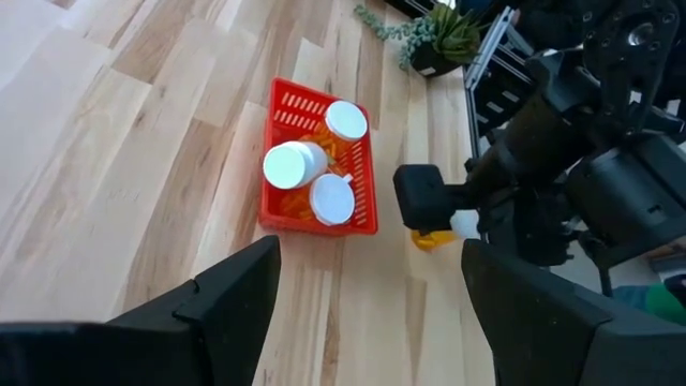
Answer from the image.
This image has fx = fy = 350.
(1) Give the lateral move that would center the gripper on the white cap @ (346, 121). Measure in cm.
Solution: Left by 1.0 cm
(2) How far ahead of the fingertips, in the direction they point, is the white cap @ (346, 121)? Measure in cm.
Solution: 26.2 cm
